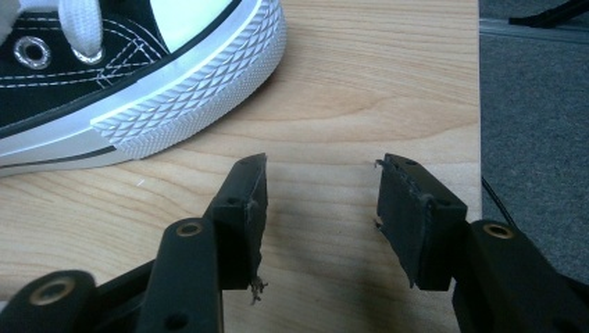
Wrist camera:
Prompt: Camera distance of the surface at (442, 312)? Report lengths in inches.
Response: 3.6 in

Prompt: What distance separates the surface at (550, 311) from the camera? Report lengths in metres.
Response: 0.046 m

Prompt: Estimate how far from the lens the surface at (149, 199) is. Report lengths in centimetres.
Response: 12.3 cm

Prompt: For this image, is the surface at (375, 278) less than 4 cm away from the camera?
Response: no

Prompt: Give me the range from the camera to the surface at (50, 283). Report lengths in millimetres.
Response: 53 mm

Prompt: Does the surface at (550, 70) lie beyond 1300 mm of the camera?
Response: no

